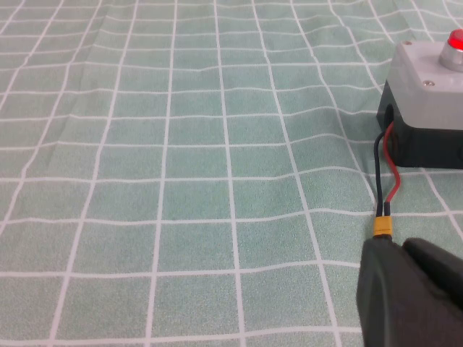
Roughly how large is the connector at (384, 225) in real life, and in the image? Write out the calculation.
Real size: about 1.1 cm
Edges: (374, 225), (392, 225)
Size in the image = 392 - 374 = 18 px
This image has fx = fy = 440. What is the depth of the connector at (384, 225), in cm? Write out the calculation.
Depth = focal length * real size / size in the image = 440 * 1.1 / 18 = 26.9 cm
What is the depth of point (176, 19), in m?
0.547
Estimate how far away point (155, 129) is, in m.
0.385
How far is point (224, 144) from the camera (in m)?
0.363
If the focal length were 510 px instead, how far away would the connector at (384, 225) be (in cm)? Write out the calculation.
Depth = focal length * real size / size in the image = 510 * 1.1 / 18 = 31.2 cm
